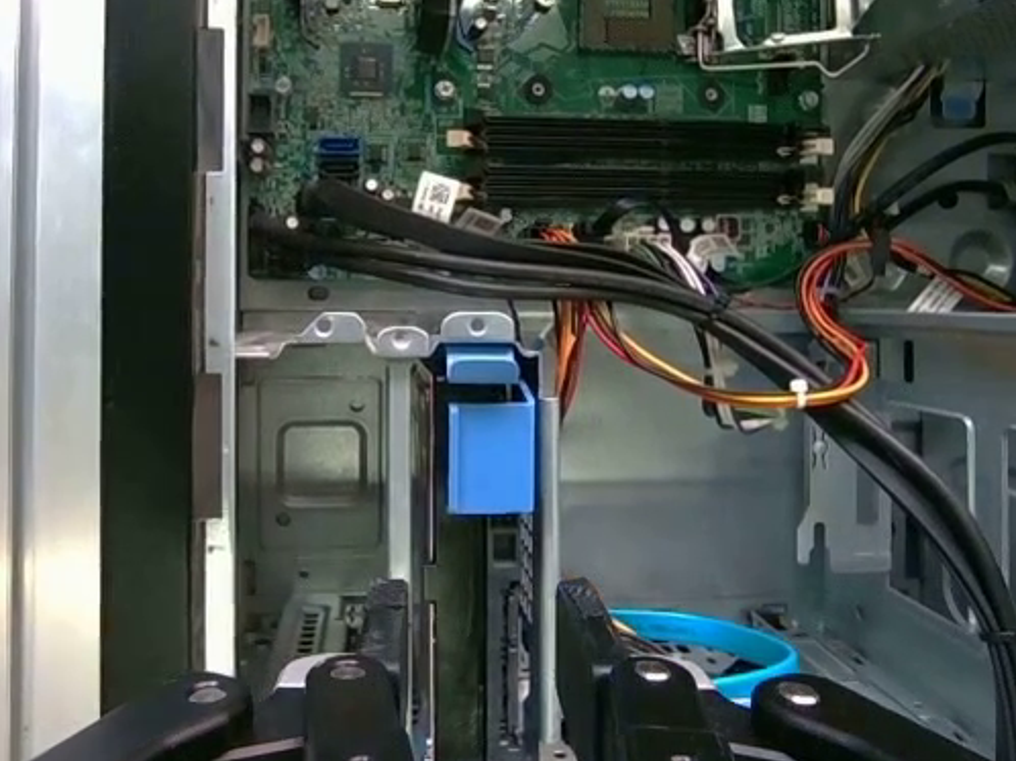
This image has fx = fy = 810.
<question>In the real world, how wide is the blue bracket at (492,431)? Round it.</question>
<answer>2 centimetres</answer>
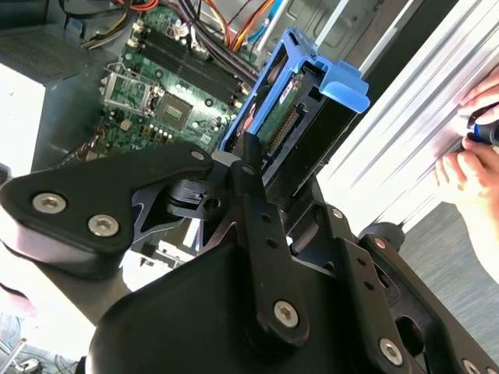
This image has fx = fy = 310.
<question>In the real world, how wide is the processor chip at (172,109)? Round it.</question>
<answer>4 centimetres</answer>
